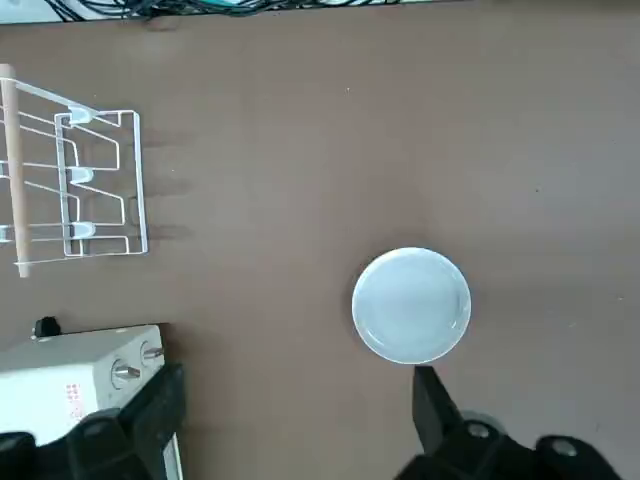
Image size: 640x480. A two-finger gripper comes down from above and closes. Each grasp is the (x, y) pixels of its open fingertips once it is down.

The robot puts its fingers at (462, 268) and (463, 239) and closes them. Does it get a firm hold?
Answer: No

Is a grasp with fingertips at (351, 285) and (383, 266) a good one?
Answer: No

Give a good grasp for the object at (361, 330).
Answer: [[397, 244], [399, 273]]

